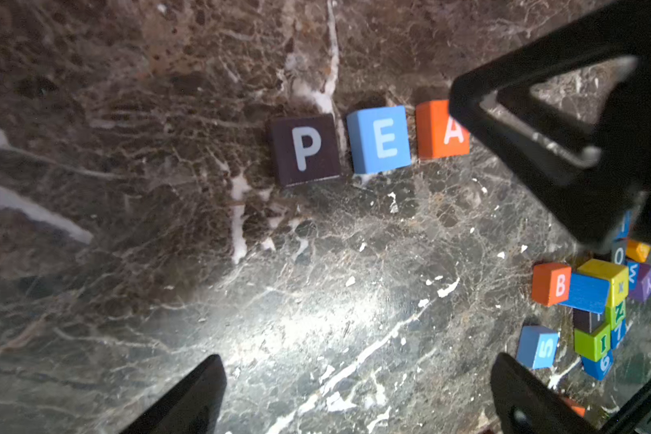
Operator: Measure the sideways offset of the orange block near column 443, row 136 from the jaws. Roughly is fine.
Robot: right 0.05 m
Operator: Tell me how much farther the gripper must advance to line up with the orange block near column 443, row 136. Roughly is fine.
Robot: approximately 0.10 m
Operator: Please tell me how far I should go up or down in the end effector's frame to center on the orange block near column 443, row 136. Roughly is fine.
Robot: up 0.05 m
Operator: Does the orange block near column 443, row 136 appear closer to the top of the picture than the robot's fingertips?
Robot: yes
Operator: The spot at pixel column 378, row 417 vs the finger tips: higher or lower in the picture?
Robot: lower
